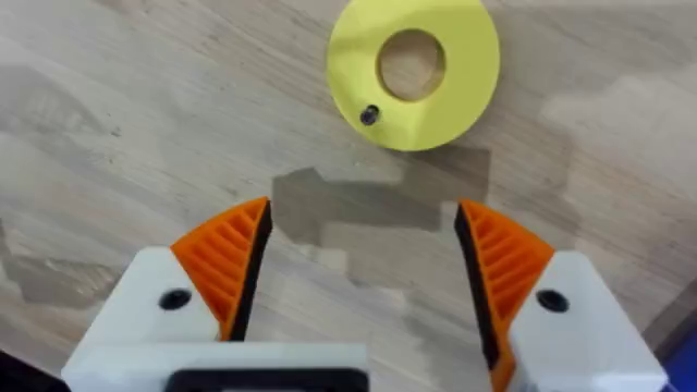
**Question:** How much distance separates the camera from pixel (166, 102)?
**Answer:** That's 252 millimetres.

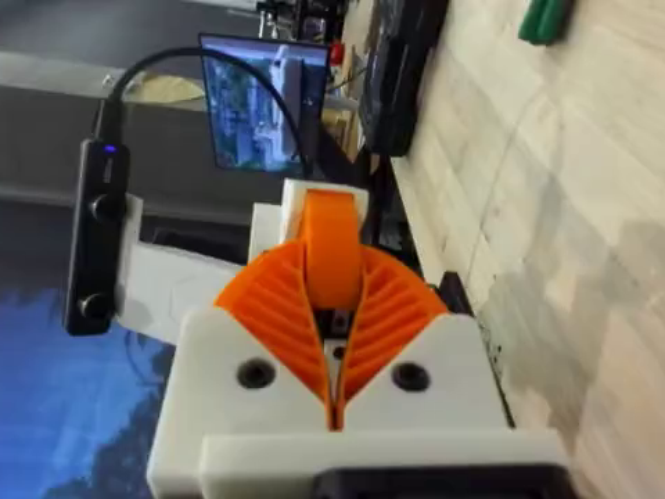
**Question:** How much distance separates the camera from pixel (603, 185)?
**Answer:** That's 301 millimetres.

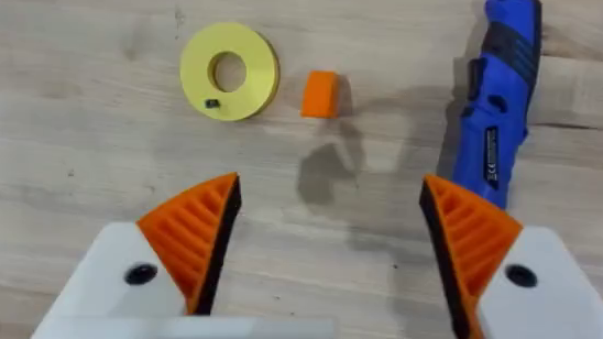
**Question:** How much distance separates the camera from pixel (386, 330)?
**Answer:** That's 391 millimetres.

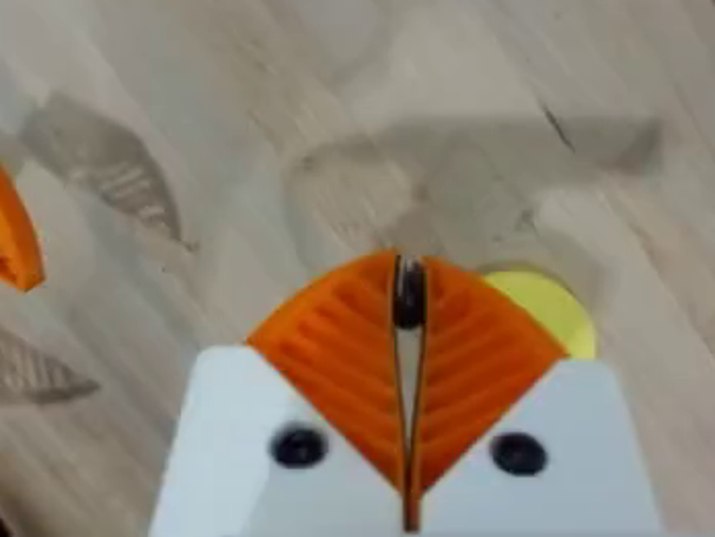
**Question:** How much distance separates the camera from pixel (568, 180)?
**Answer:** That's 427 millimetres.

